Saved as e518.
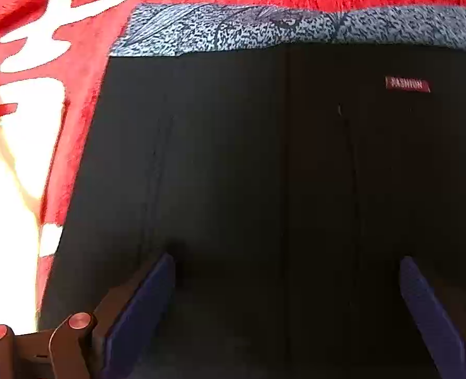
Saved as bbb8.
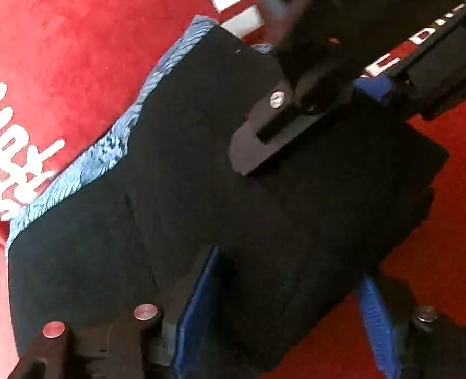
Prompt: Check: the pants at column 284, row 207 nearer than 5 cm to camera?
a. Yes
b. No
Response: b

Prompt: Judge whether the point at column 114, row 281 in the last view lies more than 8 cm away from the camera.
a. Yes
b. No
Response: a

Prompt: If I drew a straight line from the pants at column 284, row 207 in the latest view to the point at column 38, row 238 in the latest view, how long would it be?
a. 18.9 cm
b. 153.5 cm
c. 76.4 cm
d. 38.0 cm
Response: a

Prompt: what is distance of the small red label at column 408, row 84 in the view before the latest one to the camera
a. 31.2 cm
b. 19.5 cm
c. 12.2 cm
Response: c

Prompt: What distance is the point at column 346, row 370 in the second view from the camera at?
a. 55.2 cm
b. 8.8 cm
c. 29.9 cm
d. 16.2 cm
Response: d

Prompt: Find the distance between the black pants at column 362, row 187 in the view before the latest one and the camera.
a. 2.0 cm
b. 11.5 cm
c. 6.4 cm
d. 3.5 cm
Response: b

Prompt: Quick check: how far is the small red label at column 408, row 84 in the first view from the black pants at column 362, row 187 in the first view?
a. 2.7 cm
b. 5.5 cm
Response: b

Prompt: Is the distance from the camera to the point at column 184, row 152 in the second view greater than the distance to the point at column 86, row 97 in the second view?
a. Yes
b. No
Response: b

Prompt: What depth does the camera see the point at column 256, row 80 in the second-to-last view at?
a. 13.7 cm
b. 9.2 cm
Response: a

